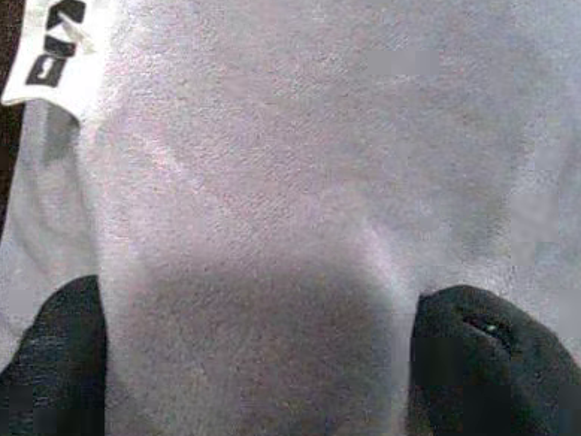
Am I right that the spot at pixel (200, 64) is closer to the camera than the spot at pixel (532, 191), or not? yes
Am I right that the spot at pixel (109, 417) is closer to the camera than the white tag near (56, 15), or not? yes
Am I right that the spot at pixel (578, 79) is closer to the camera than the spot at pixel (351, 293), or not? no
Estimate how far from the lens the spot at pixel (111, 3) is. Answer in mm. 93
